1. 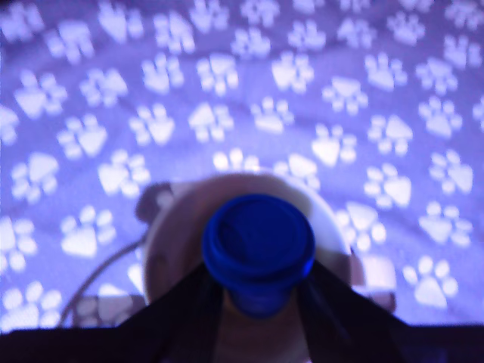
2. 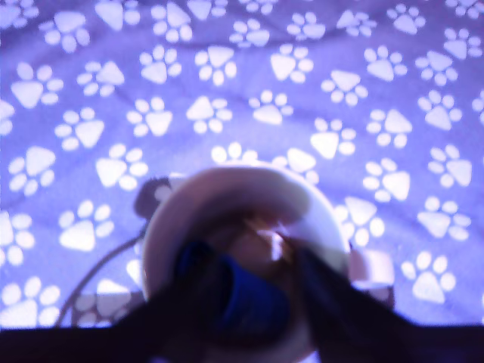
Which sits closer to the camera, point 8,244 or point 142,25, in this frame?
point 8,244
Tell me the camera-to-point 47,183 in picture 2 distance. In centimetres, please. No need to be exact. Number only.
22
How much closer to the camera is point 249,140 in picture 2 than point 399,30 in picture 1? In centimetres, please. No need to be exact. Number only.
5
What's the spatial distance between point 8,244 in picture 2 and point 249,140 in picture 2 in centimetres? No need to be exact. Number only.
16
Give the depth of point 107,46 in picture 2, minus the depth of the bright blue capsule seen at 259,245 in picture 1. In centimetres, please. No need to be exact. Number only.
17
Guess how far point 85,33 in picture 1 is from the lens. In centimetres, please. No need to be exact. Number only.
26
